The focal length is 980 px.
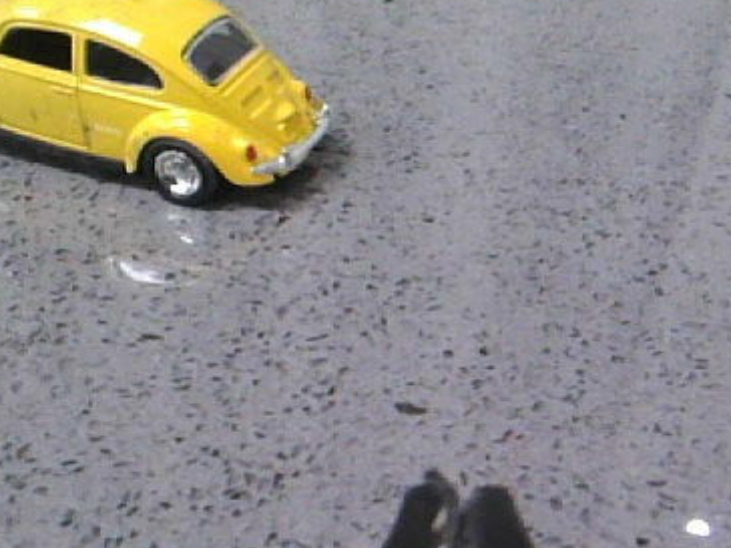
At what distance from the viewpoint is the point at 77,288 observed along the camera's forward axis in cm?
21.8

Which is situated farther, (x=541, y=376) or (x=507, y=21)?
(x=507, y=21)

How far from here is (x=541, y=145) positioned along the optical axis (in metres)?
0.276

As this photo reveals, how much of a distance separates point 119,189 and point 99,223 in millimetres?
15

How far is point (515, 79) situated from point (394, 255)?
0.341 feet

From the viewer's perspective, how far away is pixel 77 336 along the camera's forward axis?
205 mm

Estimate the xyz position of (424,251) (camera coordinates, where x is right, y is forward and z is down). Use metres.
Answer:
(0.014, 0.233, -0.005)

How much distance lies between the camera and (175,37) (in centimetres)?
23.7

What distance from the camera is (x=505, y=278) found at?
8.88 inches

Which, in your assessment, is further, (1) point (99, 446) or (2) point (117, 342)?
(2) point (117, 342)

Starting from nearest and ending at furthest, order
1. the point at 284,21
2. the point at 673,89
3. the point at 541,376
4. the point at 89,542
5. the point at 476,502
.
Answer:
the point at 476,502 → the point at 89,542 → the point at 541,376 → the point at 673,89 → the point at 284,21

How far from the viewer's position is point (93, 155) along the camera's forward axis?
0.251 meters

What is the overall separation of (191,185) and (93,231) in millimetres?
25

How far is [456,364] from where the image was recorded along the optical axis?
7.91 inches

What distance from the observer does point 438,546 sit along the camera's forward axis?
95mm

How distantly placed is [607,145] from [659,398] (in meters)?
0.104

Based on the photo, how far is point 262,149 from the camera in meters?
0.239

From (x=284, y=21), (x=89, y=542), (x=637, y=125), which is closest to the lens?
(x=89, y=542)

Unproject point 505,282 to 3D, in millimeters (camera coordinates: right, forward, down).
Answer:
(32, 224, 2)

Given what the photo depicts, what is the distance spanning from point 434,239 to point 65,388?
9.1 cm

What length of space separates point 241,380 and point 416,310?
4.2 cm

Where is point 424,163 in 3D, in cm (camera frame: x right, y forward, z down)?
(1.6, 26.6, -3.0)

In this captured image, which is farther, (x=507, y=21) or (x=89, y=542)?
(x=507, y=21)
